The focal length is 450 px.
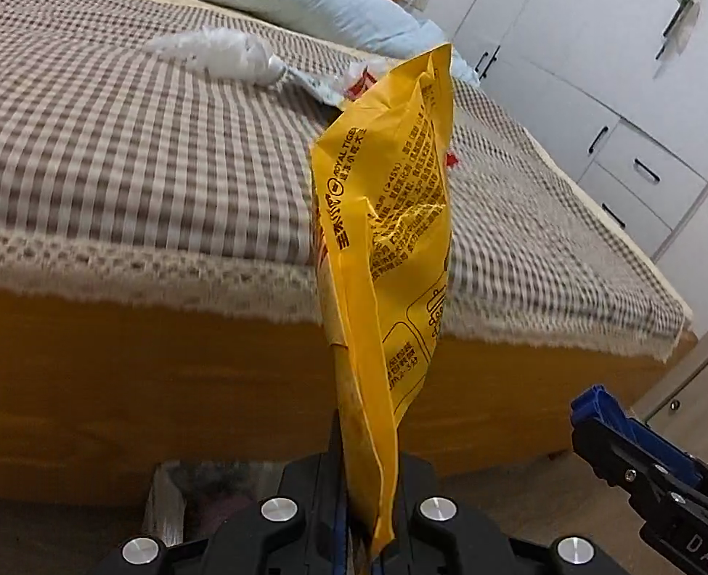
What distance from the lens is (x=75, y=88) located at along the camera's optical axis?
25.4 centimetres

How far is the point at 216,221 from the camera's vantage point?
24.0 cm

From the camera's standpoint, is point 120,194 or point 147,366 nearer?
point 120,194

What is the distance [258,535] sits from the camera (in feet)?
0.21

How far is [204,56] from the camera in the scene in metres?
0.36

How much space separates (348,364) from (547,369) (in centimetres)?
46.0

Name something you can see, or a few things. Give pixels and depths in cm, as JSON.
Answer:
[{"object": "yellow wrapper", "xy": [388, 253], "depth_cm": 8.5}]

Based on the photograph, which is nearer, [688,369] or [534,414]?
[534,414]

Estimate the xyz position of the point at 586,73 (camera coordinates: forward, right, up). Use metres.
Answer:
(1.448, 0.909, 0.856)

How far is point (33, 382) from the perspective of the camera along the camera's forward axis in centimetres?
24.4

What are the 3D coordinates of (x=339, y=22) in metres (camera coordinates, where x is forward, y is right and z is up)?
(0.966, -0.036, 0.654)

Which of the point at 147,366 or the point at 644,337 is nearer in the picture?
the point at 147,366

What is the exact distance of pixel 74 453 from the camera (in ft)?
1.03

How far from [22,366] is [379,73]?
1.777ft

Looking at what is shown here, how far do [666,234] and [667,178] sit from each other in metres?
0.19

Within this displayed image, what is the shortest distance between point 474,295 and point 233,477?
0.29 metres

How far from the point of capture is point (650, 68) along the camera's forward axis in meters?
1.19

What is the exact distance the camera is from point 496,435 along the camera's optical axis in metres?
0.57
